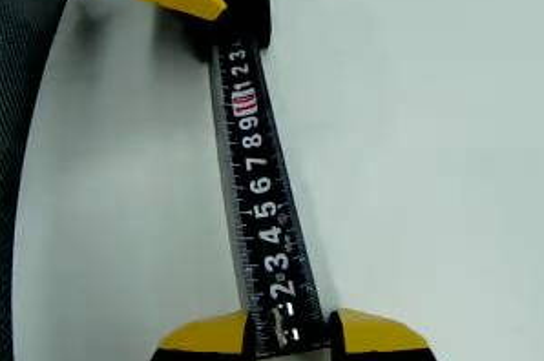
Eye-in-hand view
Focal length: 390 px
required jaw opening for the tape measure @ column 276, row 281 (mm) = 24
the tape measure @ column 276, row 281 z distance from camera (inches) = 4.7
